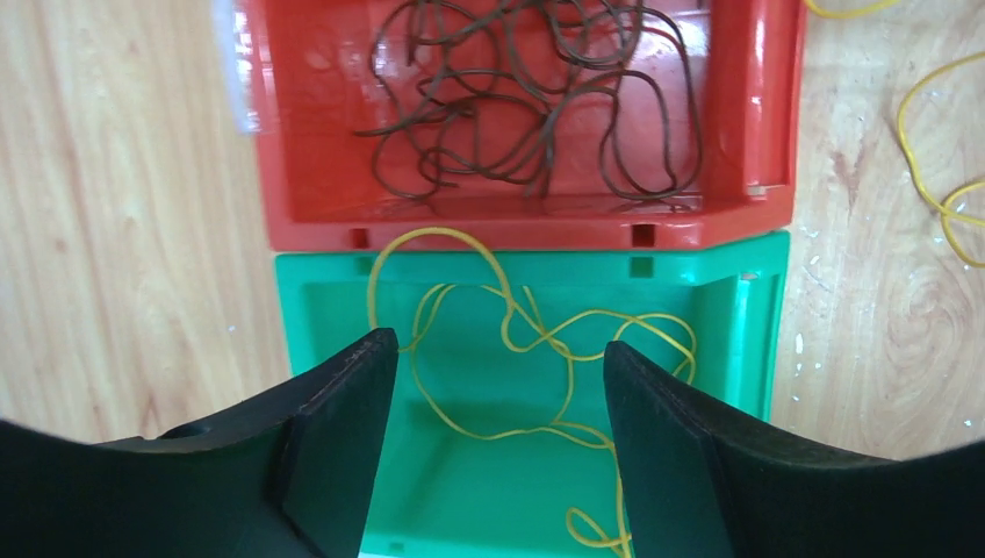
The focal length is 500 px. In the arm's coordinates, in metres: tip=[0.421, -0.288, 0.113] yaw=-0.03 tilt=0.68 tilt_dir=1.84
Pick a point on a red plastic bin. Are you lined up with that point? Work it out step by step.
Red plastic bin: at (313, 150)
Where the gripper would land, going straight down: (545, 283)
Gap right in the picture ≈ -0.074 m
Gap up in the picture ≈ 0.057 m
Picture right, in the arm's axes = (cos(yaw), sin(yaw)) = (cos(-0.03), sin(-0.03)) = (1.000, -0.030)
Picture up, in the arm's axes = (-sin(yaw), cos(yaw)) = (0.030, 1.000)
Move = gap right · picture right + gap up · picture up = -0.074 · (1.000, -0.030) + 0.057 · (0.030, 1.000) = (-0.072, 0.059) m
New position = tip + move = (0.421, -0.288) + (-0.072, 0.059) = (0.349, -0.229) m
Length of the move = √((-0.072)² + 0.059²) = 0.093 m
Lined up (within 0.02 m)? 0.093 ≥ 0.02, so no
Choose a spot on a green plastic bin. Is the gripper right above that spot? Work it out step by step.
Green plastic bin: at (473, 499)
Where the gripper would land, going straight down: (545, 283)
Gap right in the picture ≈ -0.020 m
Gap up in the picture ≈ -0.084 m
Picture right, in the arm's axes = (cos(yaw), sin(yaw)) = (cos(-0.03), sin(-0.03)) = (1.000, -0.030)
Picture up, in the arm's axes = (-sin(yaw), cos(yaw)) = (0.030, 1.000)
Move = gap right · picture right + gap up · picture up = -0.020 · (1.000, -0.030) + (-0.084) · (0.030, 1.000) = (-0.023, -0.083) m
New position = tip + move = (0.421, -0.288) + (-0.023, -0.083) = (0.398, -0.371) m
Length of the move = √((-0.023)² + (-0.083)²) = 0.086 m
Lined up (within 0.02 m)? 0.086 ≥ 0.02, so no
